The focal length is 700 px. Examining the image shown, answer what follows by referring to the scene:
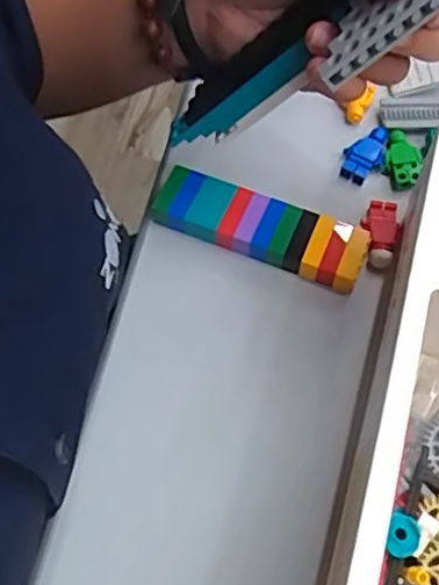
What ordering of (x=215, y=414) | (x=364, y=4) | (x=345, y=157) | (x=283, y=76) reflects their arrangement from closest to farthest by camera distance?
(x=364, y=4), (x=283, y=76), (x=215, y=414), (x=345, y=157)

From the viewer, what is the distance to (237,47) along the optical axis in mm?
313

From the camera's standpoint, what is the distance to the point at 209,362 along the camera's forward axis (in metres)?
0.353

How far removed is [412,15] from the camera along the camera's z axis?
0.794 feet

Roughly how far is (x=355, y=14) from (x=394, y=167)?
0.149 meters

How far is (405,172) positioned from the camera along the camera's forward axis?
0.397 m

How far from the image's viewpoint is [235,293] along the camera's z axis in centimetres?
37.2

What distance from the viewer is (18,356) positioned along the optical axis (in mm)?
234

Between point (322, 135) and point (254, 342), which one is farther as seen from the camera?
point (322, 135)

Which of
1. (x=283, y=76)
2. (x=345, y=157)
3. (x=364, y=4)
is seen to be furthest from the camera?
(x=345, y=157)

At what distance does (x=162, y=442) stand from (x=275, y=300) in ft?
0.306

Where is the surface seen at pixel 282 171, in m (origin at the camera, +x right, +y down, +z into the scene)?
(0.039, -0.075, 0.424)

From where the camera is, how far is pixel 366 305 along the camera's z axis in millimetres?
372

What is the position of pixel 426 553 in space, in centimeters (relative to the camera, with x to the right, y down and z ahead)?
(7.9, 9.9, 27.3)

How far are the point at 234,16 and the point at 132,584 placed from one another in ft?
0.825

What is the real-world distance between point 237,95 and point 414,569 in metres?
0.209

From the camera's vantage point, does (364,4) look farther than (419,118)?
No

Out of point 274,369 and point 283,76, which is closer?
point 283,76

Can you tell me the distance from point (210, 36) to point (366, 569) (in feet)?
0.762

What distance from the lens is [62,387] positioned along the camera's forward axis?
25.8 centimetres

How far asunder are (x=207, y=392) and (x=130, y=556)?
0.078 meters

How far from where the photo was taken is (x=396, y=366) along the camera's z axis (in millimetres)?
266

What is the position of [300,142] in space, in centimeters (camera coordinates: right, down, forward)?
(4.9, -9.2, 41.9)
